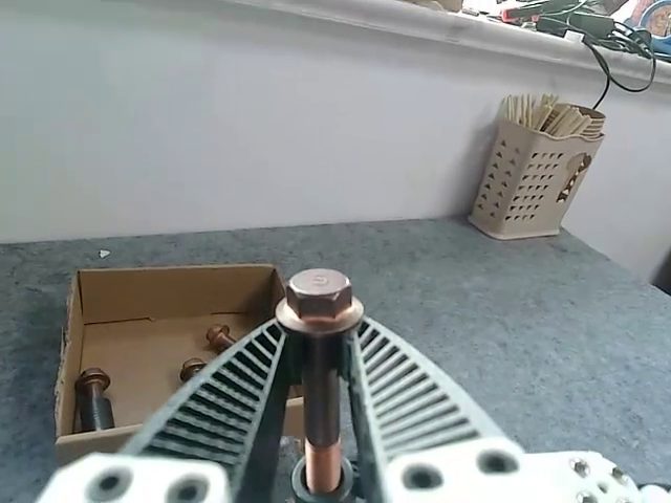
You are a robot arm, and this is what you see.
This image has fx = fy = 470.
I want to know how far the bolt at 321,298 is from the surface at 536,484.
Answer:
5.8 centimeters
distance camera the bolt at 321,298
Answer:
11.2 centimeters
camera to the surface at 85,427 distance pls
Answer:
28.5 centimeters
